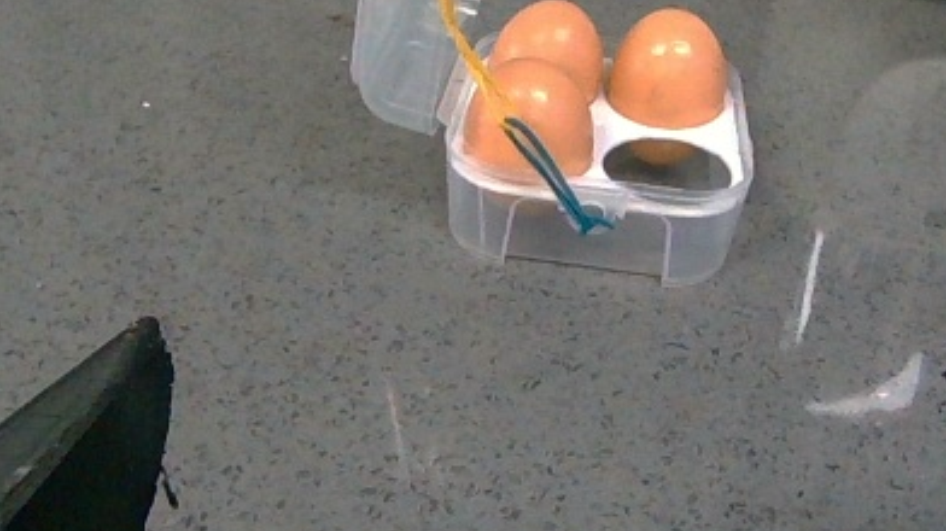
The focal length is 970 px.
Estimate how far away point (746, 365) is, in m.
0.281
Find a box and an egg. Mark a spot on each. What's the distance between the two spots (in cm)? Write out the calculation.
Box: at (674, 216), depth ≈ 29.2 cm
Egg: at (551, 30), depth ≈ 33.1 cm
Difference in the image plane ≈ 7.0 cm
Depth difference = 33.1 - 29.2 = 3.9 cm
Distance = √(difference in the image plane² + depth difference²) = √(7.0² + 3.9²) = 8.0 cm
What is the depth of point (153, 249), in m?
0.312
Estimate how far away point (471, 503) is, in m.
0.237
